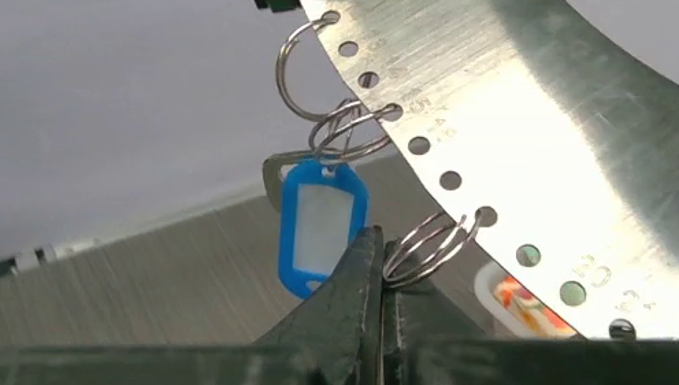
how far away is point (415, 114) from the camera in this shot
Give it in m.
approximately 0.13 m
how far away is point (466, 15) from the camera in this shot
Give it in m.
approximately 0.13 m
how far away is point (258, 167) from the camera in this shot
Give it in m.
approximately 0.91 m
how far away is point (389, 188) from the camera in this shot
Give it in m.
approximately 0.83 m
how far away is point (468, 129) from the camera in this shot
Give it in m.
approximately 0.13 m
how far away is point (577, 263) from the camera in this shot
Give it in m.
approximately 0.11 m
